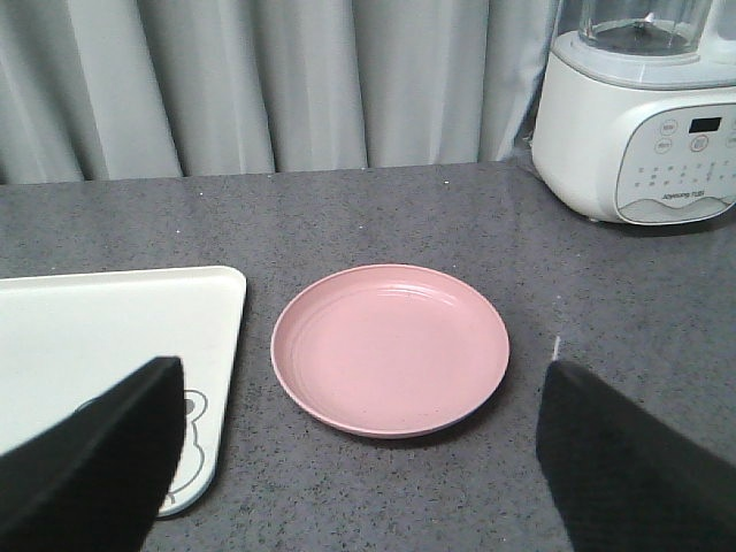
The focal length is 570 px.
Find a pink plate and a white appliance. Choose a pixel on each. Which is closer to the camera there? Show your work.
Pink plate: pixel (389, 351), depth ≈ 49.8 cm
White appliance: pixel (635, 140), depth ≈ 56.3 cm
Comparison: 49.8 < 56.3
Closer: pink plate
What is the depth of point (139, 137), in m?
0.75
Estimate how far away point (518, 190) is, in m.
0.74
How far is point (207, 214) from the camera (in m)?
0.71
